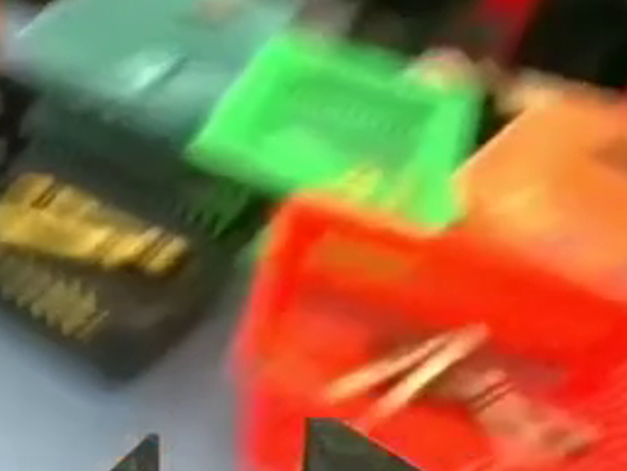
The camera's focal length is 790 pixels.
Is the point at [381, 350] nearer to the camera than the point at [252, 330], or the other way round? -> The point at [252, 330]
Which object has the greater depth, the point at [50, 37] or the point at [594, 198]? -> The point at [594, 198]
What's the depth of the point at [559, 230] in this frame? Roughly is fine. -> About 47 centimetres
What's the z-distance of the point at [511, 428] from the camera? Roughly is fine. -> About 32 centimetres
